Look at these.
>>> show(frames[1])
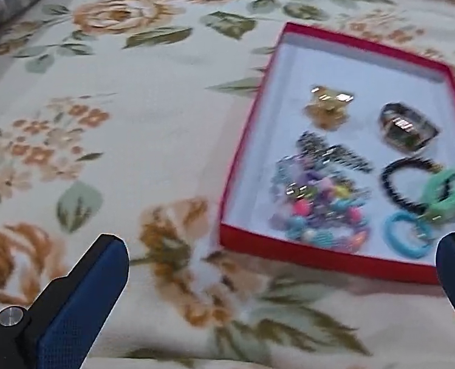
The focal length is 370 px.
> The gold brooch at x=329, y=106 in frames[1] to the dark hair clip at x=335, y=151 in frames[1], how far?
4.4 cm
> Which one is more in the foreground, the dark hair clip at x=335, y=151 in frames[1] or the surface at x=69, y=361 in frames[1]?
the surface at x=69, y=361 in frames[1]
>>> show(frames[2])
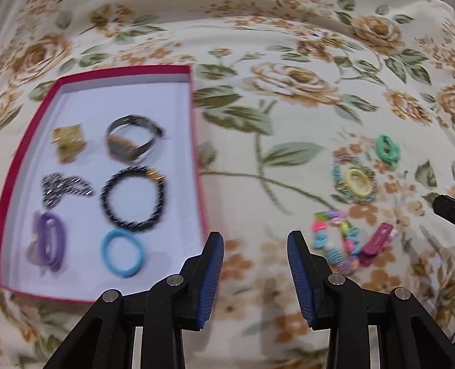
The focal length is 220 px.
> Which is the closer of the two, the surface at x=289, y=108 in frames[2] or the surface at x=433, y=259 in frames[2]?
the surface at x=433, y=259 in frames[2]
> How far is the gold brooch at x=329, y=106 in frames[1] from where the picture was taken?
32.3 cm
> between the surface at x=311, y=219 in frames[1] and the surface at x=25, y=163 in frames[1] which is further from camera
the surface at x=25, y=163 in frames[1]
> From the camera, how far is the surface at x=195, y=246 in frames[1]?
25.7 cm
